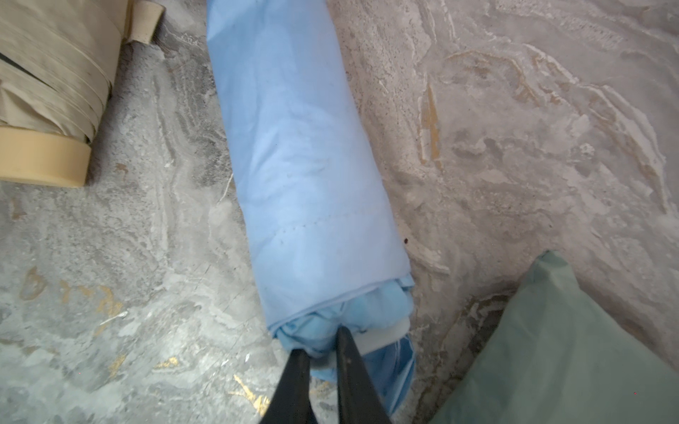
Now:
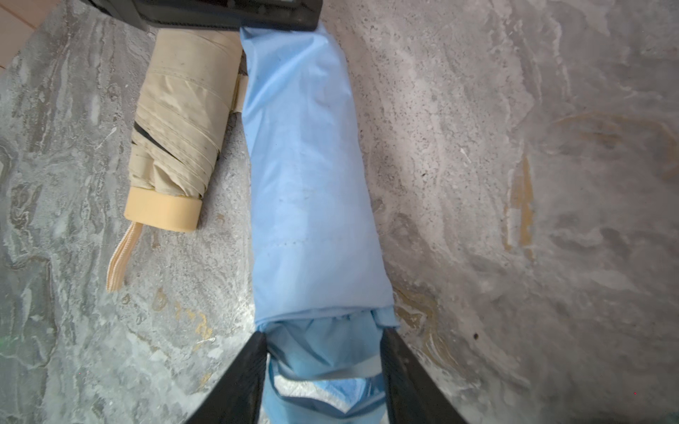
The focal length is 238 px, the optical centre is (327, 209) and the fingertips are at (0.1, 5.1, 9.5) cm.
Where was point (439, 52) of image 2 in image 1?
out of view
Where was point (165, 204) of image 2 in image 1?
[30, 141]
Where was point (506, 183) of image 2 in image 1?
[417, 108]
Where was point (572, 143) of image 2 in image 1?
[459, 74]
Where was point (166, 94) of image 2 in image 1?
out of view
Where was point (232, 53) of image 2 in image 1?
out of view
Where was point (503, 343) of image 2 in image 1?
[427, 241]
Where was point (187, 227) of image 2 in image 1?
[71, 177]
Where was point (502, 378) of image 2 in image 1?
[429, 271]
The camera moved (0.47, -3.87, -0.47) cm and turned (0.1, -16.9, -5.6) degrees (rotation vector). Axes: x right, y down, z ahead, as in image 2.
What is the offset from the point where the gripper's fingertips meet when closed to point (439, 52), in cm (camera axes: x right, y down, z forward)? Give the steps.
In image 1: out of view, so can't triangulate
Depth ≈ 15.8 cm
Right of the camera ≈ 7.4 cm
Down from the camera ≈ -9.7 cm
Offset = (right, down, depth) - fingertips = (7.4, -9.7, 15.8) - (0.1, 5.1, 9.5) = (7.3, -14.8, 6.3) cm
If I closed now, would that point be between the fingertips? no
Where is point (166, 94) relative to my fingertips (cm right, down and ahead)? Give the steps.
In image 1: out of view, so can't triangulate
Depth ≈ 15.5 cm
Right of the camera ≈ -10.5 cm
Down from the camera ≈ -7.0 cm
Offset = (right, down, depth) - fingertips = (-10.5, -7.0, 15.5) - (0.1, 5.1, 9.5) = (-10.6, -12.1, 6.0) cm
If I closed now, would that point be between the fingertips? no
